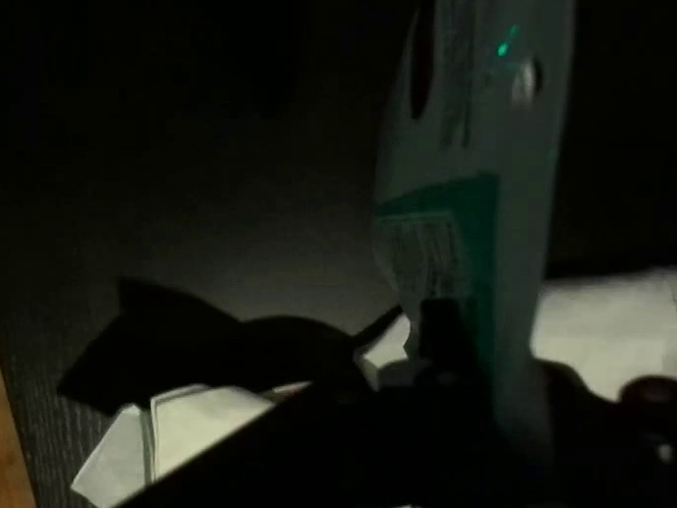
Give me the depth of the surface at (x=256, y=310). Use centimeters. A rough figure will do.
47 cm or so.
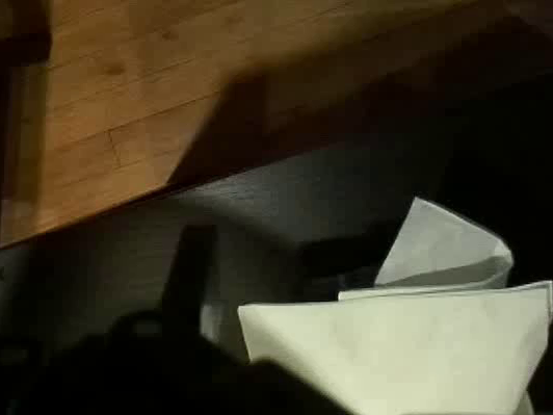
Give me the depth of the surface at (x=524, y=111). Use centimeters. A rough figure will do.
45 cm or so.
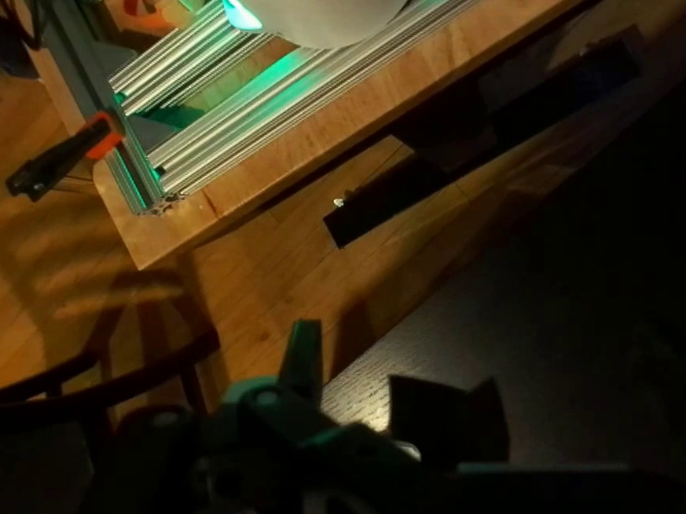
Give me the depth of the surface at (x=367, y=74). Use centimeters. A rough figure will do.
47 cm or so.
